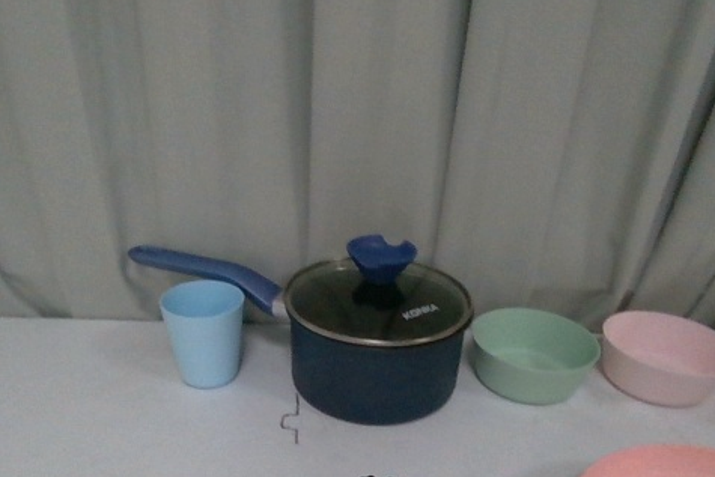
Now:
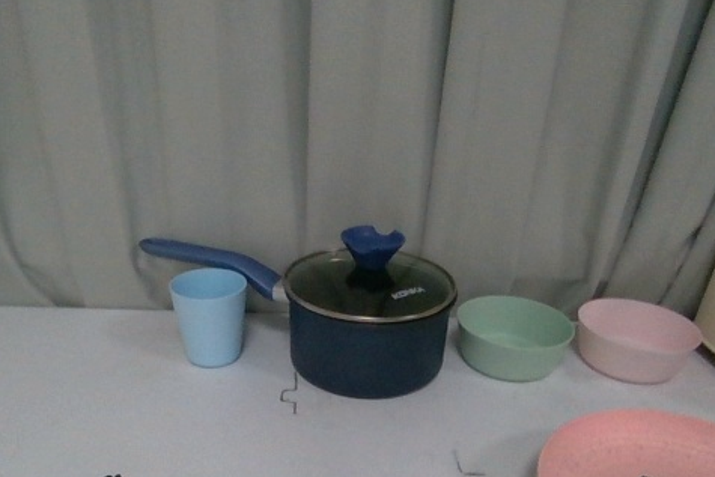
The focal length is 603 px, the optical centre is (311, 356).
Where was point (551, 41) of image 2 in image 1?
[582, 32]
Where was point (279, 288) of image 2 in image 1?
[279, 302]
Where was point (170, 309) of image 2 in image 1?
[162, 321]
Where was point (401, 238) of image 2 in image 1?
[412, 251]
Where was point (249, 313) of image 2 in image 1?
[247, 325]
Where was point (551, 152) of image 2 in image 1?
[577, 154]
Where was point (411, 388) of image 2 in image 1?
[423, 413]
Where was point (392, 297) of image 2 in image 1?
[403, 316]
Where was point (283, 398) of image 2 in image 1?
[284, 424]
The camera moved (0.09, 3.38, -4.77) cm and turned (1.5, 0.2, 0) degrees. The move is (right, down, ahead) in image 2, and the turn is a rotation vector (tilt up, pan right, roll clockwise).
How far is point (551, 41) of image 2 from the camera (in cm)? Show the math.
Same point in image 1: (582, 32)
Lens distortion: small
Without the rotation = (582, 32) rotated by (-1.5, -0.2, 0) degrees = (576, 53)
Parallax in x = 576 - 551 = 25 px
Pixels from centre = 576 - 311 = 265 px
Depth = (focal length * move right - pixels from centre * move ahead) / parallax = (603 * 0.09 - 265 * (-4.77)) / 25 = (54.27 - (-1264.05)) / 25 = 1318.32 / 25 = 52.7 cm
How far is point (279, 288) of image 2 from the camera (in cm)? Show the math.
Same point in image 1: (279, 302)
Lens distortion: small
Without the rotation = (279, 302) rotated by (-1.5, -0.2, 0) degrees = (277, 318)
Parallax in y = 318 - 288 = 30 px
Pixels from centre = 318 - 356 = -38 px
Depth = (focal length * move down - pixels from centre * move ahead) / parallax = (603 * 3.38 - (-38) * (-4.77)) / 30 = (2038.14 - 181.26) / 30 = 1856.88 / 30 = 61.9 cm
